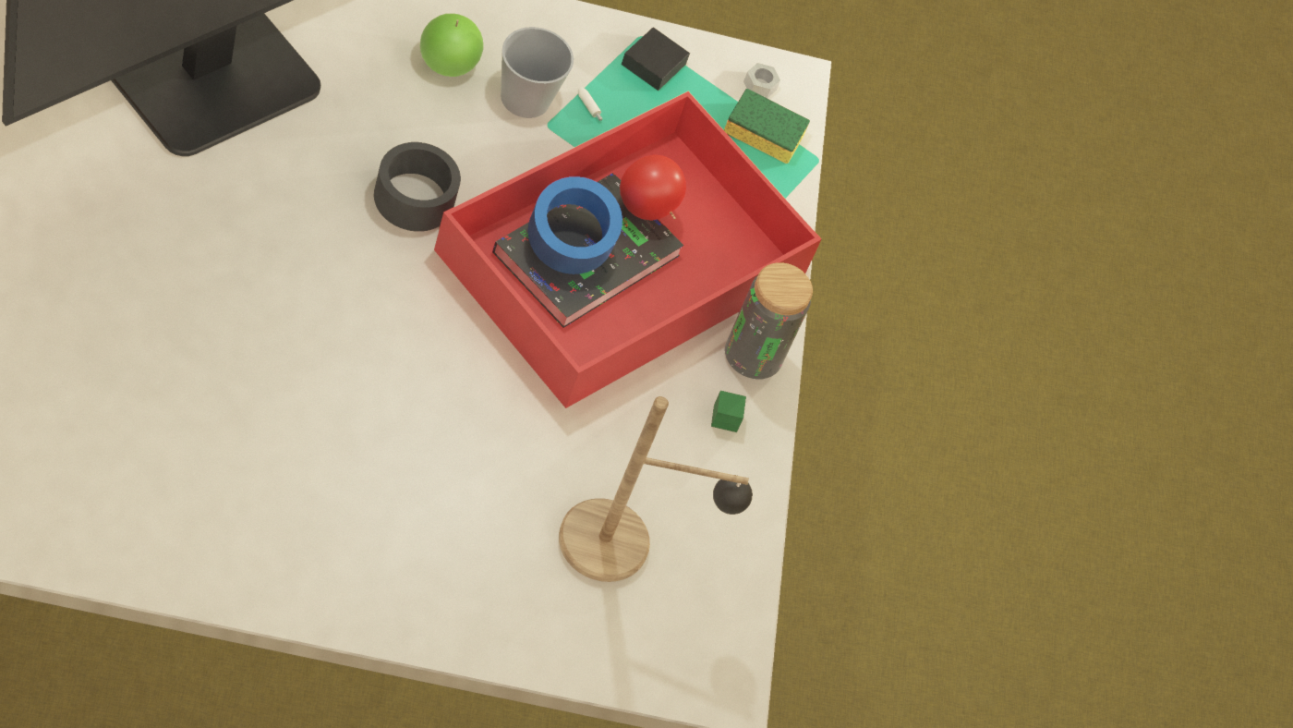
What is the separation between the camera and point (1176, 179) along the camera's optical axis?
4.521m

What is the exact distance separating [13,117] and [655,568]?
885 mm

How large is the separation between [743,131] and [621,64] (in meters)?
0.184

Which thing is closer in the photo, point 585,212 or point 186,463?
point 186,463

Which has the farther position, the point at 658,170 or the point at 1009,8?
the point at 1009,8

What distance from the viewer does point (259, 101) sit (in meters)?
3.197

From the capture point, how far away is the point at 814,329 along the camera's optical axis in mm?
4169

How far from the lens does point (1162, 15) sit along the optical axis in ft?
15.544

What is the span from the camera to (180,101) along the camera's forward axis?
3170 mm

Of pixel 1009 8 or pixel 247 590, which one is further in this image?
pixel 1009 8

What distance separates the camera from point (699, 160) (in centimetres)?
330.7

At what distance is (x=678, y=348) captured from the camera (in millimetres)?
3143

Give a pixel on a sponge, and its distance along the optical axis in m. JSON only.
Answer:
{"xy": [767, 126], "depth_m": 3.328}

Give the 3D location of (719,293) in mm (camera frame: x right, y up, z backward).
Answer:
(86, 83, -3107)

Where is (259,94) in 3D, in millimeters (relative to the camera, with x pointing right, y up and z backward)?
(-468, 326, -3203)

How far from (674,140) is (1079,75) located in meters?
1.495

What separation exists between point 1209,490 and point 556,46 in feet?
4.809

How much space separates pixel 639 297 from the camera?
3168mm
